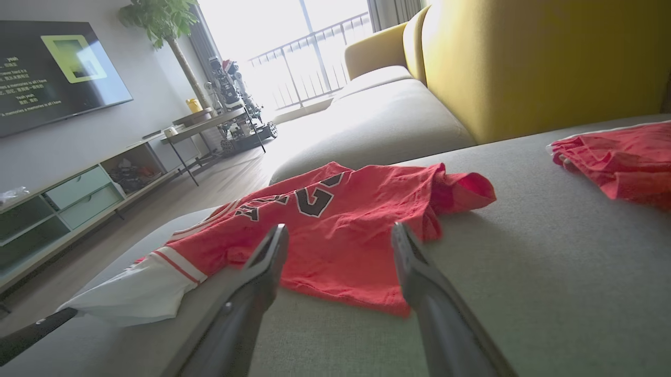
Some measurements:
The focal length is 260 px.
the yellow backrest seen at 534,57 distance from lens (mm): 452
lens-to-garment seen at 346,231 distance (mm): 276
the point at 384,201 depth (mm): 296
the point at 93,100 or the TV seen at 52,74 in front: TV seen at 52,74
the point at 86,69 z-depth (mm): 2180
deeper object, the point at 208,251 vs the point at 591,177: point at 208,251
range the garment seen at 346,231 to the point at 86,69 (mm): 3106
line length the TV seen at 52,74 to the yellow backrest seen at 534,57 (mm): 3049
